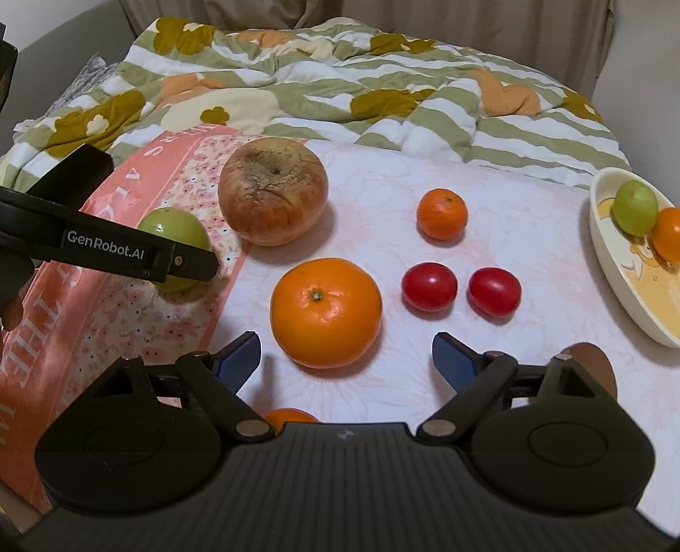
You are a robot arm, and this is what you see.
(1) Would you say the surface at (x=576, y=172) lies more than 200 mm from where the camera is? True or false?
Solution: true
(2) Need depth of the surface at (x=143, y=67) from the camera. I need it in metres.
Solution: about 0.734 m
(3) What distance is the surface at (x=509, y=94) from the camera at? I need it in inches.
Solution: about 26.5 in
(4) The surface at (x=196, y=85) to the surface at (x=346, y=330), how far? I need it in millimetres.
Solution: about 837 mm
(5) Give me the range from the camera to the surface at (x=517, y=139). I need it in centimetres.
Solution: about 61.5 cm
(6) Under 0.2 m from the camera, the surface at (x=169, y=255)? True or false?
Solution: true
